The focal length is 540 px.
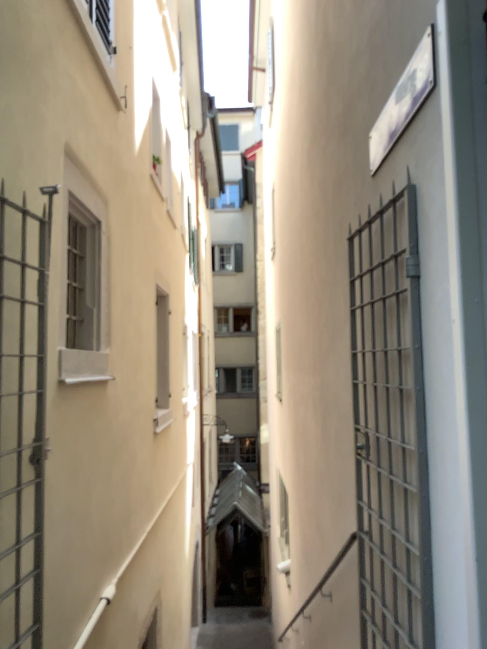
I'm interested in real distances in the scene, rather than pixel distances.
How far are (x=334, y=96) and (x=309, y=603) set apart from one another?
12.8 feet

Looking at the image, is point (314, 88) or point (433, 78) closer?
point (433, 78)

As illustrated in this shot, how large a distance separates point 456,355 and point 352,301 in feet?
4.51

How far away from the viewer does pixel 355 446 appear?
295cm

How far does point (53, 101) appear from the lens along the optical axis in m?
2.77

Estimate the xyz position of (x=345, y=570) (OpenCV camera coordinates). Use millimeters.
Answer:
(697, 1720, 3717)

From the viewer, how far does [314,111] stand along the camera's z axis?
4289 mm

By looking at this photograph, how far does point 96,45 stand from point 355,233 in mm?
2219

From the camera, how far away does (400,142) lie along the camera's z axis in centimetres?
211

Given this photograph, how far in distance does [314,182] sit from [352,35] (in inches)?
55.3

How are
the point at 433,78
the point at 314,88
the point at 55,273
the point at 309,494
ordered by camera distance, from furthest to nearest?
1. the point at 309,494
2. the point at 314,88
3. the point at 55,273
4. the point at 433,78

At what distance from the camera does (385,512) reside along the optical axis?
7.54 feet

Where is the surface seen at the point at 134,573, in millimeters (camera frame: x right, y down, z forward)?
(-953, 2168, 4637)

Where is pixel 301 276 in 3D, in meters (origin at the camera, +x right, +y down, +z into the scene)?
(0.53, -0.43, 4.94)

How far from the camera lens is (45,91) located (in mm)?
2664

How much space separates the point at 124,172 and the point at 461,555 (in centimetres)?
392

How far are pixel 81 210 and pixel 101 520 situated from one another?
6.84ft

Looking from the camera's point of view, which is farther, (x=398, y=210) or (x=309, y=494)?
(x=309, y=494)

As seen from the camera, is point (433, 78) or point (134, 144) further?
point (134, 144)

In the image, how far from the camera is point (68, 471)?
3.06 m

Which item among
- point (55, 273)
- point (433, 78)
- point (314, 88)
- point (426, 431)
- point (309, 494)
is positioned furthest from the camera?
point (309, 494)

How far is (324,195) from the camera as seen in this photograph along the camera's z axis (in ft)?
12.9

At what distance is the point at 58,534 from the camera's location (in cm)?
281
